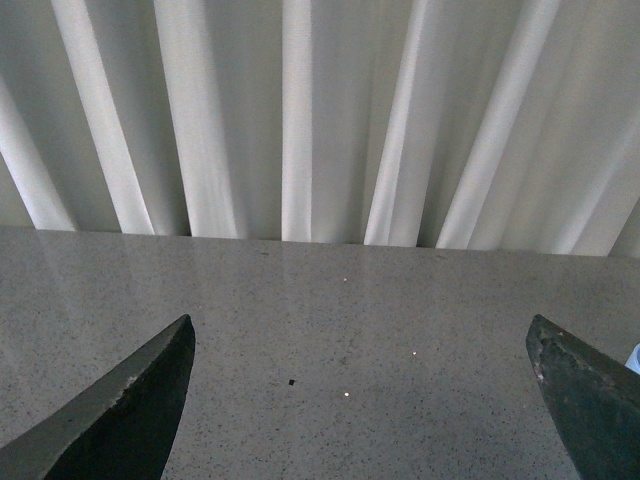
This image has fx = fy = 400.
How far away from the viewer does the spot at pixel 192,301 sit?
~53.0cm

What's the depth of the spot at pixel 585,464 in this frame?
~8.1cm

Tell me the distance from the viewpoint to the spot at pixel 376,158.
~59.3cm

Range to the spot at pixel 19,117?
~56.7cm

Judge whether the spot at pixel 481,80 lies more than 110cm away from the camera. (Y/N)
N

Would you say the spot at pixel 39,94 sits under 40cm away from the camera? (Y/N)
N

